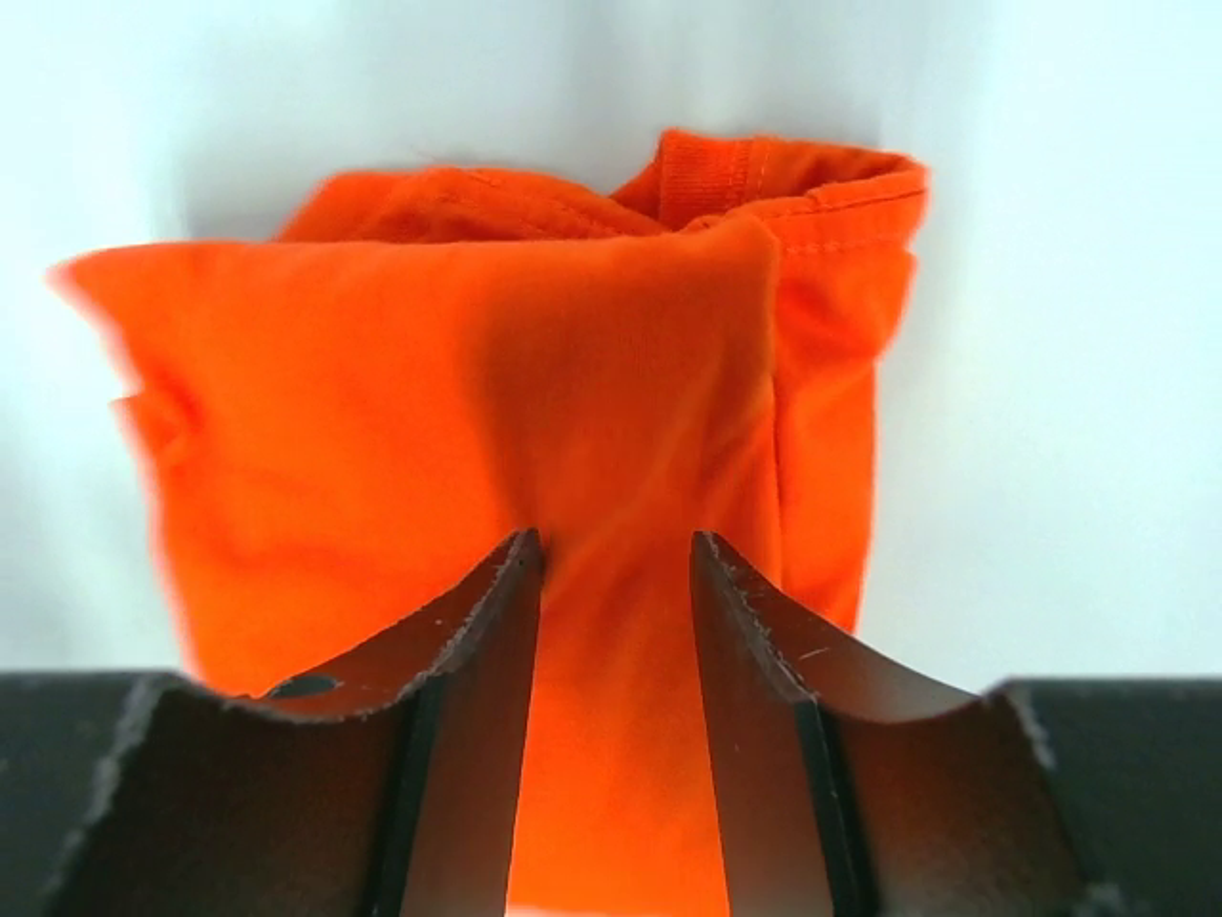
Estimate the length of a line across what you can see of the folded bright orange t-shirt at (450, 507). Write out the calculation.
Physical size ≈ 17.8 cm
Edge pixels: (148, 484), (870, 541)
Size in the image = √((870 - 148)² + (541 - 484)²) = 724 px
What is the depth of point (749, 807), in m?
0.085
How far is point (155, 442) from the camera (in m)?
0.186
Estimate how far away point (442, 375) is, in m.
0.160
